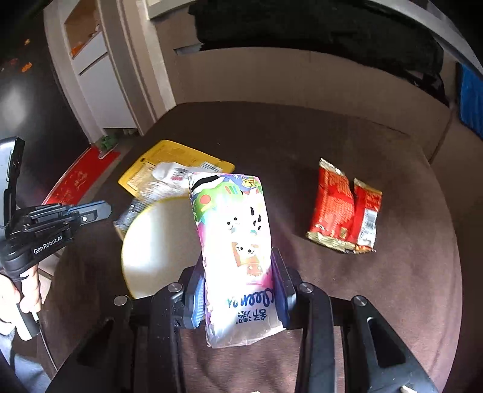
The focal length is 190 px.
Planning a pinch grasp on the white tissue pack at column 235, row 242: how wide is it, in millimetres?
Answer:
approximately 38 mm
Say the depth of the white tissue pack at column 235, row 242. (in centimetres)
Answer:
approximately 9.7 cm
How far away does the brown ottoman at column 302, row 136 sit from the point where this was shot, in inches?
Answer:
approximately 9.3 in
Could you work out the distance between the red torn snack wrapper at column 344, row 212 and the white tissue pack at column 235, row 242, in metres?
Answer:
approximately 0.108 m
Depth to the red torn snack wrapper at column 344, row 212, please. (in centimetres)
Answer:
approximately 14.6 cm
